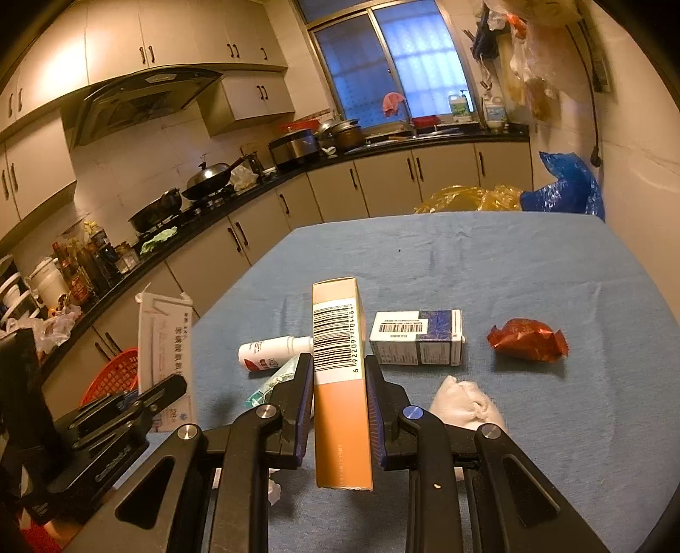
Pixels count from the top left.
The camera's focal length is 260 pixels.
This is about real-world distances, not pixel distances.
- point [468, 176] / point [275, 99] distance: 1.56 m
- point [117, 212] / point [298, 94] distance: 1.69 m
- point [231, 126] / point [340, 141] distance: 0.81 m
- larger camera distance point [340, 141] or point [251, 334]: point [340, 141]
